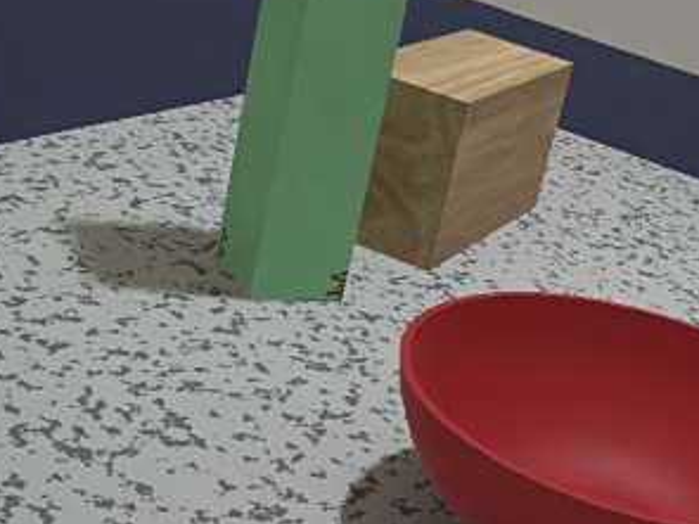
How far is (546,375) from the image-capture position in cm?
50.3

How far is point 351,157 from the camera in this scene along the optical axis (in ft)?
1.875

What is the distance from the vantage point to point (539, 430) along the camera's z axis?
1.630 feet

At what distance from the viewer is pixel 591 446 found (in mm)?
498

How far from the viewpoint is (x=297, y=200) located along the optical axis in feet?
1.871

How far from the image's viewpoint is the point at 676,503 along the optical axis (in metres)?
0.482

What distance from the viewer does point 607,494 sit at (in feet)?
1.583

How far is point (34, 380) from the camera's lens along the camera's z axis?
490mm

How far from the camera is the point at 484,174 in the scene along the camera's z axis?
26.35 inches
